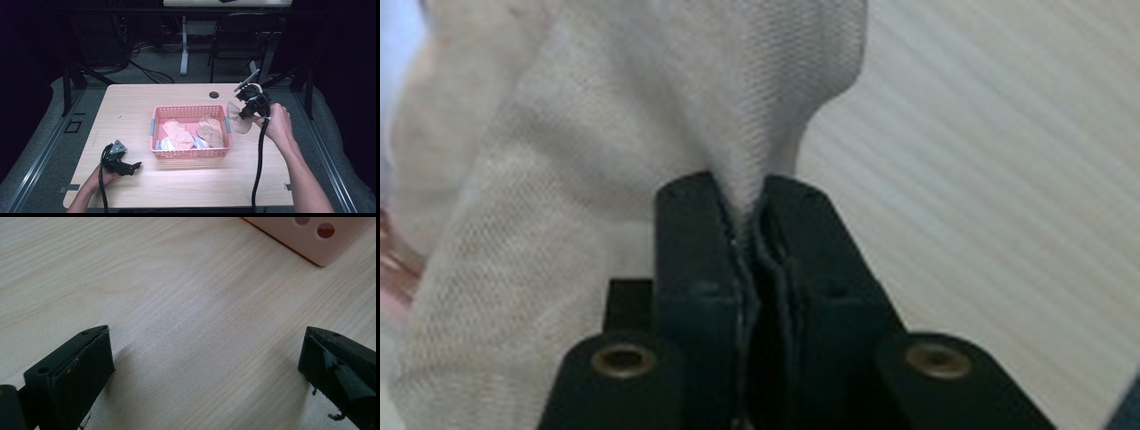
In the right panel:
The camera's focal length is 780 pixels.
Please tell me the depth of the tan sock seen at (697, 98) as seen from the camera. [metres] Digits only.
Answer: 0.103
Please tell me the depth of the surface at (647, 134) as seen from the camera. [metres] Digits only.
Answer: 0.113
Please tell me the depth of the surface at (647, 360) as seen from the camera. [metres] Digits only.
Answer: 0.074
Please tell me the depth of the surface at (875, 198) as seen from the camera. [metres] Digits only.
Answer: 0.323
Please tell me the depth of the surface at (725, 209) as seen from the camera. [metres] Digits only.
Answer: 0.110
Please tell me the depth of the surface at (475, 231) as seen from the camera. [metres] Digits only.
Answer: 0.124
